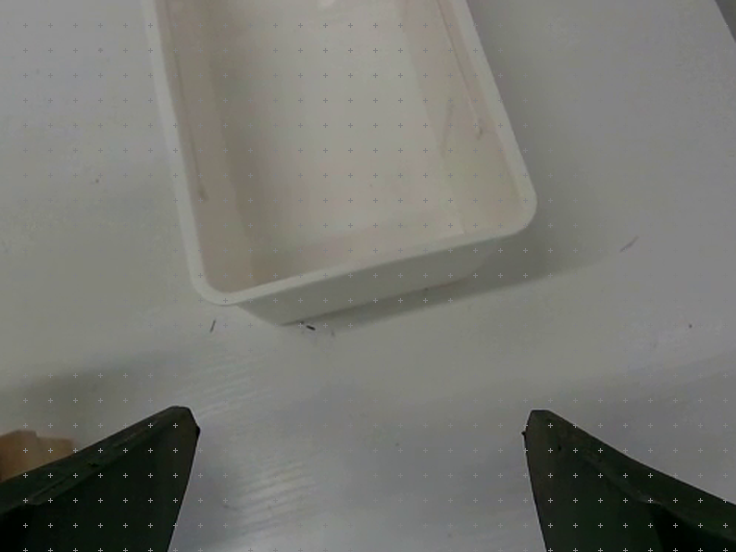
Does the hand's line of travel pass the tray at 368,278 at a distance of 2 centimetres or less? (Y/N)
N
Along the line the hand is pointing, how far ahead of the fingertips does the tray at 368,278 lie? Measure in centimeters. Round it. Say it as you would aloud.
eleven centimetres
